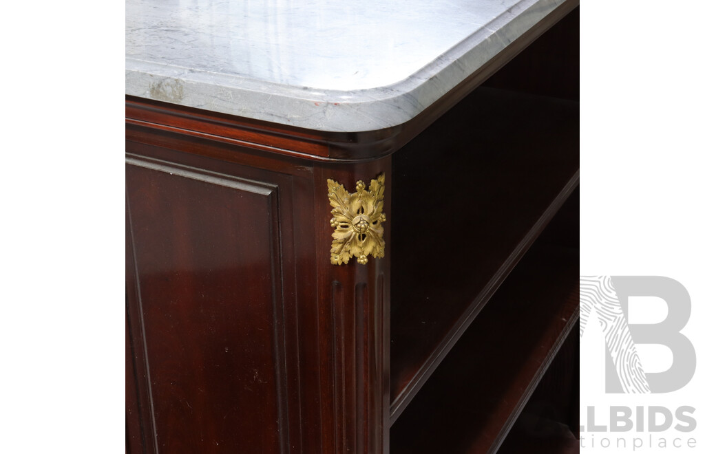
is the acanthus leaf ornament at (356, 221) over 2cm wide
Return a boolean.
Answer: True
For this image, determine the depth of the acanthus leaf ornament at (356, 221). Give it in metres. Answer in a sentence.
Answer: From the viewpoint of this photo, the acanthus leaf ornament at (356, 221) is 1.055m away.
